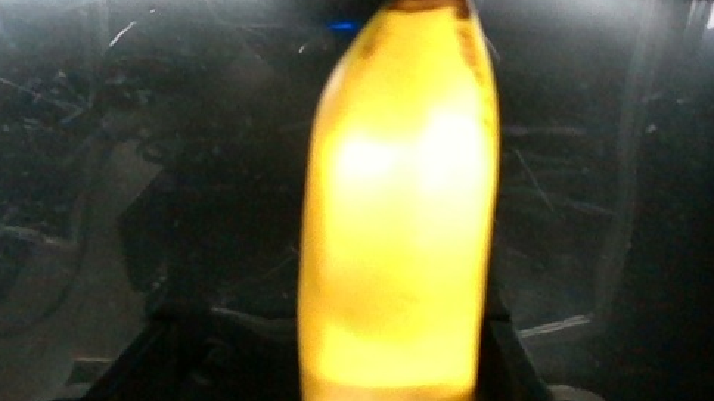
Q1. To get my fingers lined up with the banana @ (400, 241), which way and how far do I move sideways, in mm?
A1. right by 17 millimetres

